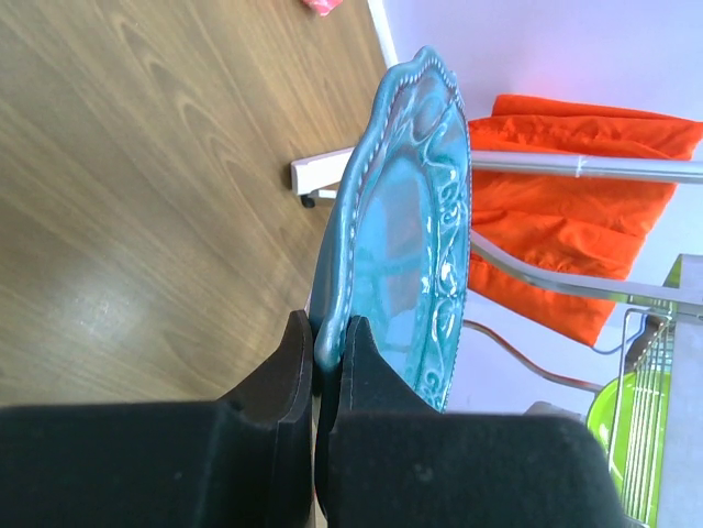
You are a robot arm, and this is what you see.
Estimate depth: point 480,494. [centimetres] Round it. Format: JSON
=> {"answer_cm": 3}
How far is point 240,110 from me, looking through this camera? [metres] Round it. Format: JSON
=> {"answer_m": 0.37}
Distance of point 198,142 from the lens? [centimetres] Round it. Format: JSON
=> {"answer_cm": 34}
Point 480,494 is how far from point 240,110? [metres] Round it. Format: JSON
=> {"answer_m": 0.39}
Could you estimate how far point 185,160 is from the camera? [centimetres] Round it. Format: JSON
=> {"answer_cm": 33}
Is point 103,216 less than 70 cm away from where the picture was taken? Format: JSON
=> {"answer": true}
